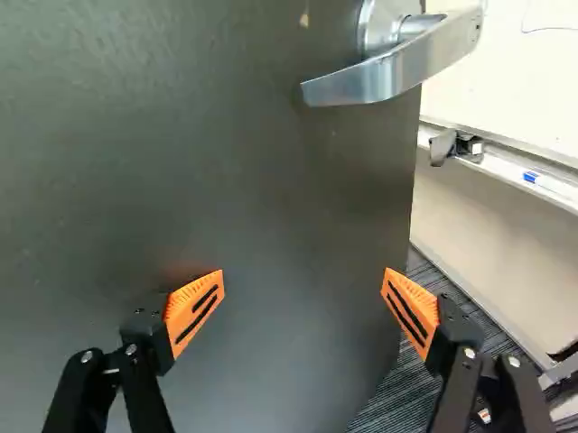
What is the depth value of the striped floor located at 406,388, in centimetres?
The striped floor located at 406,388 sits about 77.8 cm away.

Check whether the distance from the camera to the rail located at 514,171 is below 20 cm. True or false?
False.

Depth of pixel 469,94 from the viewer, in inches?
It's about 22.6 in away.

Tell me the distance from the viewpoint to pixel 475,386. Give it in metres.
Its depth is about 0.086 m.

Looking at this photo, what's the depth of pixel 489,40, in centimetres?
Its depth is about 49.5 cm.

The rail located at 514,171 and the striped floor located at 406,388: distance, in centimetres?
78.4 cm

